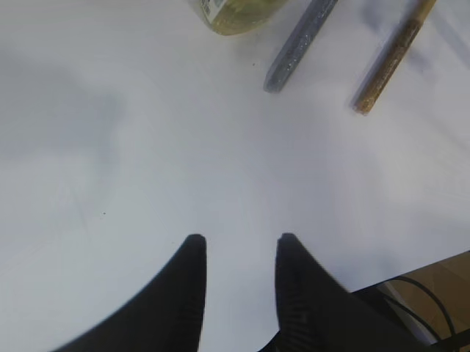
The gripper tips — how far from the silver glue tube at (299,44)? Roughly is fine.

approximately 24 cm

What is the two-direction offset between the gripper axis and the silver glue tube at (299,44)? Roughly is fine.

right: 5 cm, then up: 6 cm

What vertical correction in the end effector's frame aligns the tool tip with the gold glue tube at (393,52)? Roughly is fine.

up: 5 cm

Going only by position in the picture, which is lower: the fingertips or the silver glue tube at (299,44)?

the fingertips

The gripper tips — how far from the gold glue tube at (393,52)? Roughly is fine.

approximately 29 cm

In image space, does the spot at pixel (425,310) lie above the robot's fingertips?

no

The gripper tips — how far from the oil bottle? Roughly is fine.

approximately 19 cm

